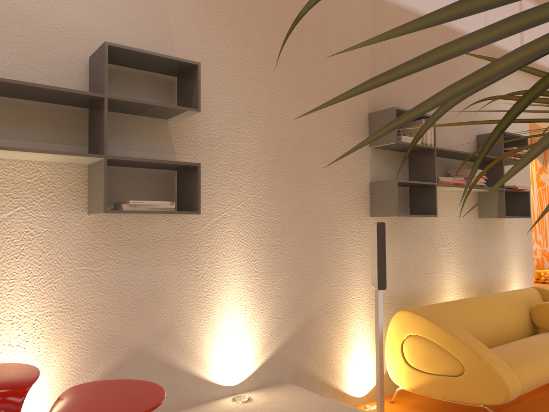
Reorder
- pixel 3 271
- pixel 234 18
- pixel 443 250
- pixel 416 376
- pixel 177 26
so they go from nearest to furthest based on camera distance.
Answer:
pixel 3 271 → pixel 177 26 → pixel 234 18 → pixel 416 376 → pixel 443 250

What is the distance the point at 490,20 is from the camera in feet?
15.6

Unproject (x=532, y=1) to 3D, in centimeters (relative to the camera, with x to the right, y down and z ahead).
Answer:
(290, -230, 534)

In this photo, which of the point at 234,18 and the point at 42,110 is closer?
the point at 42,110

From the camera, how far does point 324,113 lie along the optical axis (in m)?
3.33

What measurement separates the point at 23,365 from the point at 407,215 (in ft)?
8.43

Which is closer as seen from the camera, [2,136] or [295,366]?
[2,136]

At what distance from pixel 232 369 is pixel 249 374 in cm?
13

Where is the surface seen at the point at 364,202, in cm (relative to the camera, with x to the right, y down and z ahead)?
(67, -3, 355)

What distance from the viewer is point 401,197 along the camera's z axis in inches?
150

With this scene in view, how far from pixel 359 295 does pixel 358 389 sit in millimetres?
671

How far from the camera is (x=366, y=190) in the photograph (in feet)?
11.7

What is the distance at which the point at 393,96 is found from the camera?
3801mm

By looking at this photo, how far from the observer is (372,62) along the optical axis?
367 centimetres

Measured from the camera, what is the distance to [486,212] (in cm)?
442

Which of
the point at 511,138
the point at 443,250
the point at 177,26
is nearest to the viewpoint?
the point at 177,26

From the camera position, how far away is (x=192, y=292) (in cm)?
267

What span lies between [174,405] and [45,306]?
89 centimetres

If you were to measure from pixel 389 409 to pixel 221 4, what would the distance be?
2.92 meters

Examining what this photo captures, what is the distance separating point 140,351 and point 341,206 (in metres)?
1.68

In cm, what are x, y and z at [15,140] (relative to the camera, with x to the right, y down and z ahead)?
(-118, -30, 217)

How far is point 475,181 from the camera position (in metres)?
1.70

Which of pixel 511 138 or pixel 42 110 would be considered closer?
pixel 42 110
